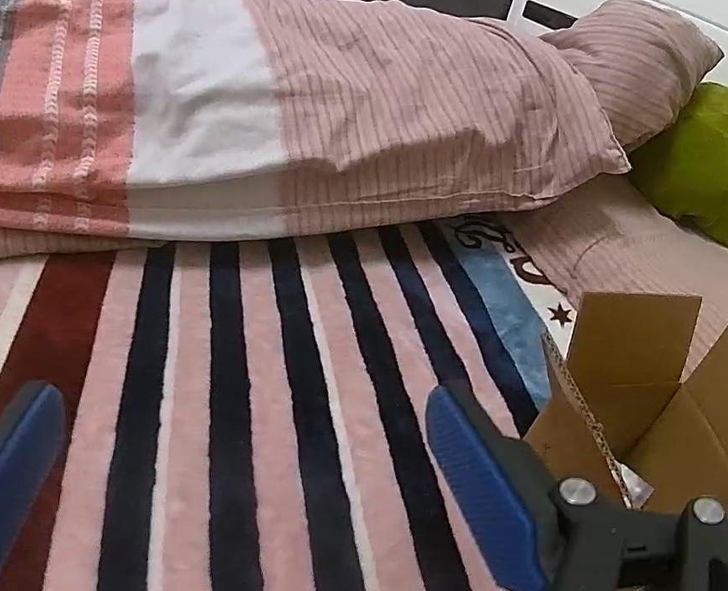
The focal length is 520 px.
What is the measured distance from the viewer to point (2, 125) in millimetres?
400

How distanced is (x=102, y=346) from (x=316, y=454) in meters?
0.203

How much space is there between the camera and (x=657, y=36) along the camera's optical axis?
0.560 m

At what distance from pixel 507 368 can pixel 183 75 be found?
17.78 inches

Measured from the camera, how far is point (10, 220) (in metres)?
0.418

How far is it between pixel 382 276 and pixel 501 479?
493 millimetres

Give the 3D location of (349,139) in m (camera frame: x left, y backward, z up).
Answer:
(0.013, -0.536, 0.165)

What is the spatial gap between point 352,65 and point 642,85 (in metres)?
0.391

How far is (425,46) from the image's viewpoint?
58.7 centimetres

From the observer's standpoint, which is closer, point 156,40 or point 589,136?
point 156,40

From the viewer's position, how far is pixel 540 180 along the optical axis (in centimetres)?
60.1

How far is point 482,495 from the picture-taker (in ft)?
0.314

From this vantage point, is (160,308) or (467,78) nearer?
(160,308)

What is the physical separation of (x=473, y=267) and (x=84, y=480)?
489mm

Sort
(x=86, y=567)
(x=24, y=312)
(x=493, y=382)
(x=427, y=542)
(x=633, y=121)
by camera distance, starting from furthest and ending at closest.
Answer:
(x=633, y=121)
(x=493, y=382)
(x=24, y=312)
(x=427, y=542)
(x=86, y=567)

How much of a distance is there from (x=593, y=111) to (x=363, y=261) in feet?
1.098

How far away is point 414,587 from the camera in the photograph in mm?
308

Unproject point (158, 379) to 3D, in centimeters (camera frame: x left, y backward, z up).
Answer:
(16.4, -39.3, -7.1)

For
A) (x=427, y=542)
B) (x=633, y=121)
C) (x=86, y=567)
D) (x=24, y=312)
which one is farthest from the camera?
(x=633, y=121)

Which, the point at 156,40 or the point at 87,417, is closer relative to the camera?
the point at 87,417

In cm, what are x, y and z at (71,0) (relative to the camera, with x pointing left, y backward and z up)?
(34.1, -47.9, 36.0)

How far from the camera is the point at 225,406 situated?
391 mm

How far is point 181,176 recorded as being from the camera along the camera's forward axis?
47.5 cm
